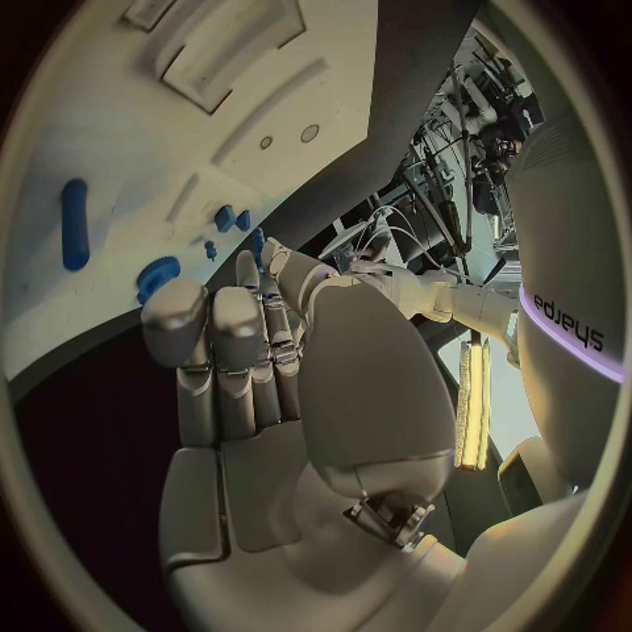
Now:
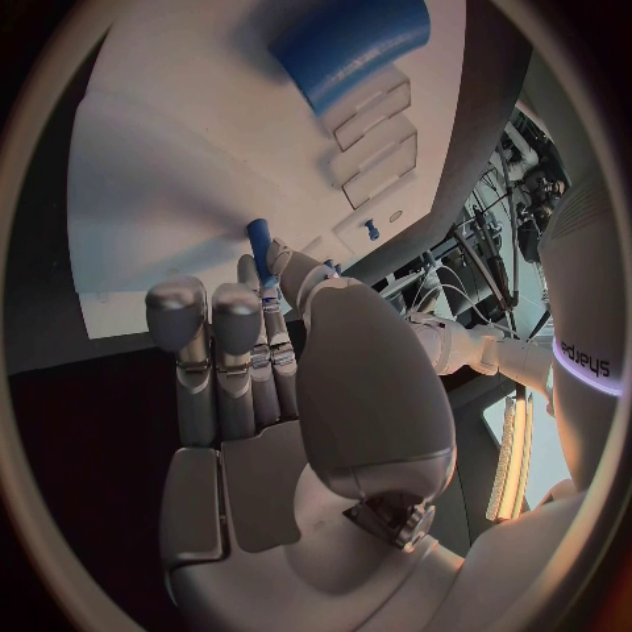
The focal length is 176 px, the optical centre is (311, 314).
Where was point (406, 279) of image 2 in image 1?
[355, 228]
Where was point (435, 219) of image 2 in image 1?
[376, 151]
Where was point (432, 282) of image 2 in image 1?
[383, 231]
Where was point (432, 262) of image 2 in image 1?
[381, 209]
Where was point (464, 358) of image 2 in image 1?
[415, 307]
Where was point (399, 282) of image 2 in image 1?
[349, 231]
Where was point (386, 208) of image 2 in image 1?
[293, 122]
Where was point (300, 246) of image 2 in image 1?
[175, 194]
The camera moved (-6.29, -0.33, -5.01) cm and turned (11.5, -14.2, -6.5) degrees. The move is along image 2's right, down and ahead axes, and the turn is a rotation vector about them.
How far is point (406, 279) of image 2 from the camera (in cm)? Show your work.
Same point in image 1: (355, 228)
Lens distortion: too large to triangulate
Depth by eye ≈ 140.2 cm
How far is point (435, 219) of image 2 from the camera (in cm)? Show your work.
Same point in image 1: (376, 151)
Lens distortion: too large to triangulate
Depth by eye ≈ 33.0 cm
